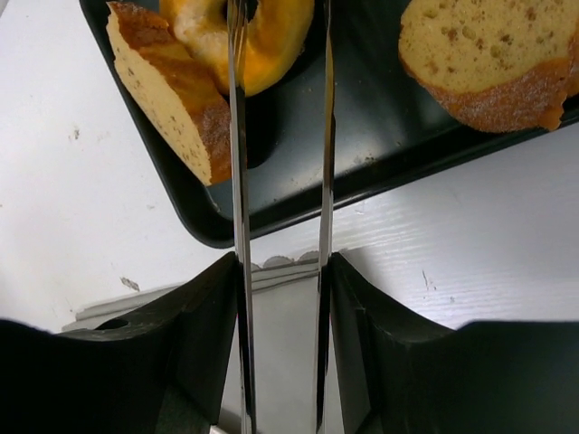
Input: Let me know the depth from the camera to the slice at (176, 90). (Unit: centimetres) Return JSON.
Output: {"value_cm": 18.9}
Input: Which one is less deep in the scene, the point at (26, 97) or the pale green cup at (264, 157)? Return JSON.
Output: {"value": null}
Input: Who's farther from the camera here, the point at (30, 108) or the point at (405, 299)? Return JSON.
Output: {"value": "point at (30, 108)"}
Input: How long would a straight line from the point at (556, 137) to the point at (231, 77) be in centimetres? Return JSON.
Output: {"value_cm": 16.8}
